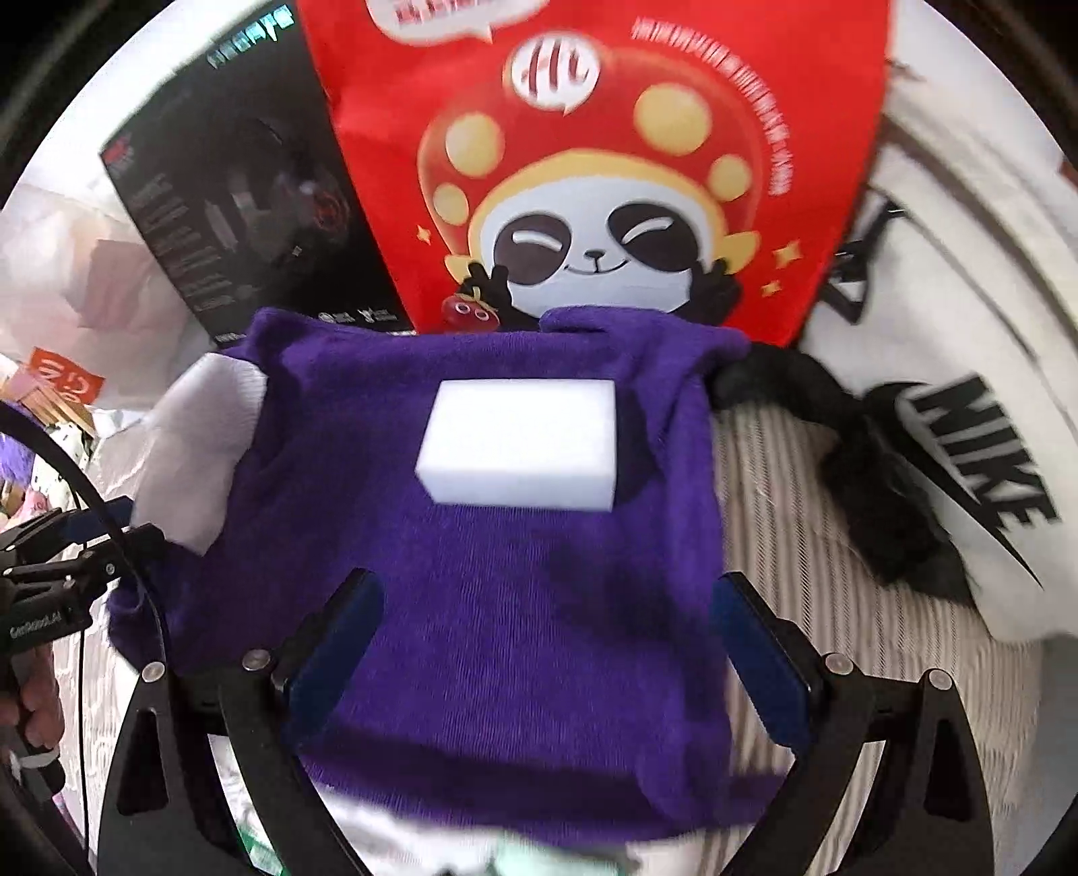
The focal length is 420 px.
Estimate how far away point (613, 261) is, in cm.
17.2
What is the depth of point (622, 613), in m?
0.157
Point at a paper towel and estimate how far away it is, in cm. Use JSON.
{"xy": [195, 457], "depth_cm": 17.4}
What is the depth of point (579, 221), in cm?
15.7
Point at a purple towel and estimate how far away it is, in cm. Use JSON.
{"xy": [511, 640], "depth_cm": 15.8}
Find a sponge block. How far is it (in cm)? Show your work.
Location: (520, 451)
Edge pixels: (423, 438), (615, 446)
Size in the image = √((615 − 423)² + (446 − 438)²) = 192 px
Physical size ≈ 8.0 cm
Depth = focal length × physical size / size in the image = 420 × 8.0 / 192 = 17.5 cm
